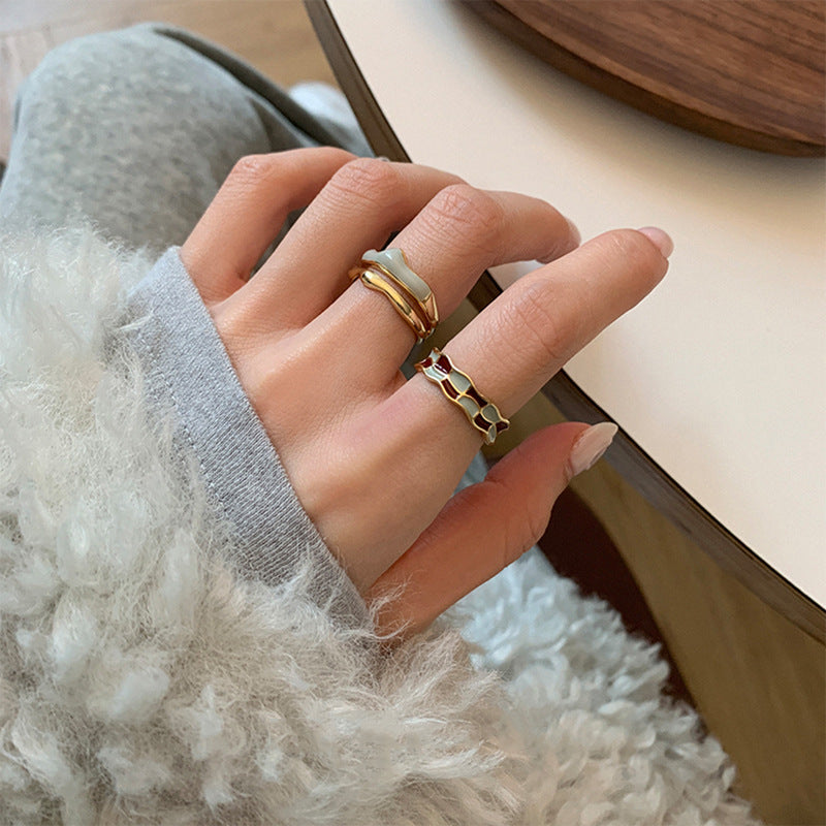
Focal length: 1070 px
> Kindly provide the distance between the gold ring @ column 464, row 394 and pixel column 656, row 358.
Roughly 2.0 inches
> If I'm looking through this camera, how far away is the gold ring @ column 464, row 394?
Roughly 8.0 inches
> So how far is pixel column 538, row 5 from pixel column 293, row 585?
Roughly 5.9 inches
